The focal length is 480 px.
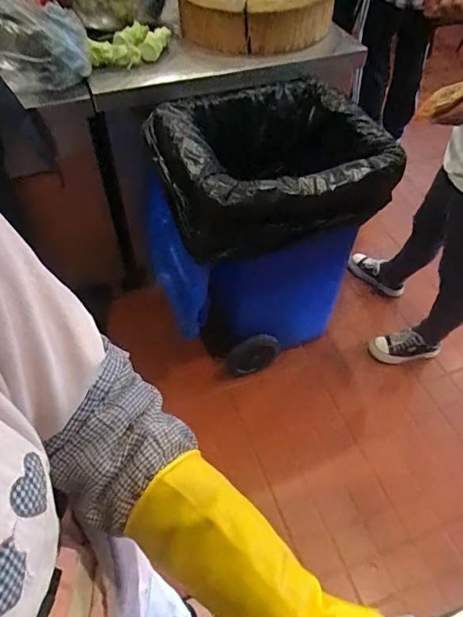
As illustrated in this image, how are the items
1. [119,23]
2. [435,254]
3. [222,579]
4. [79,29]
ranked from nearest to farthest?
[222,579]
[79,29]
[119,23]
[435,254]

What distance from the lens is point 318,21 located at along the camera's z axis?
1.362 meters

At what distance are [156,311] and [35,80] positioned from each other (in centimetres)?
71.9

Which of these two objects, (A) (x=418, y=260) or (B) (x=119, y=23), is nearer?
(B) (x=119, y=23)

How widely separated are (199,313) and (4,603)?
49.08 inches

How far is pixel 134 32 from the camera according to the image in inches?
51.07

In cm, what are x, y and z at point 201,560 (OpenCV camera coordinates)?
(-2.0, 17.1, 32.3)

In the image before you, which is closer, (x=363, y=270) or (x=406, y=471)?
(x=406, y=471)

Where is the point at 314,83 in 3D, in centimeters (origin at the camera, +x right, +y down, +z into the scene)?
(22.6, -61.1, 130.7)

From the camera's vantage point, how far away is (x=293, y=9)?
1.338m

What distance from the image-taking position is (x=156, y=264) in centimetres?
150.3

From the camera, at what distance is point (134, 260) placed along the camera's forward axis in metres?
1.540

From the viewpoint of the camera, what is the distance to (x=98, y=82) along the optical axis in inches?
49.00

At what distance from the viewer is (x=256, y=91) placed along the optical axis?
1.334 meters

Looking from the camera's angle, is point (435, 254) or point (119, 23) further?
point (435, 254)

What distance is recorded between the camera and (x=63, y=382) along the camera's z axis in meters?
0.309

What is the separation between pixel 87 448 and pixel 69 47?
1.128 m

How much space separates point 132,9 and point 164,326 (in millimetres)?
927

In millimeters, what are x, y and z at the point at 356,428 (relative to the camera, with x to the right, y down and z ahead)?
(360, 349, 1382)

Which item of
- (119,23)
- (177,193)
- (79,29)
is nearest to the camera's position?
(177,193)

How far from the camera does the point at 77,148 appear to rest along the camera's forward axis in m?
1.264

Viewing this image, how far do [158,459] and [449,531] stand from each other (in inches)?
46.60

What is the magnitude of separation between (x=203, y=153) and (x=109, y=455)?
0.867 m
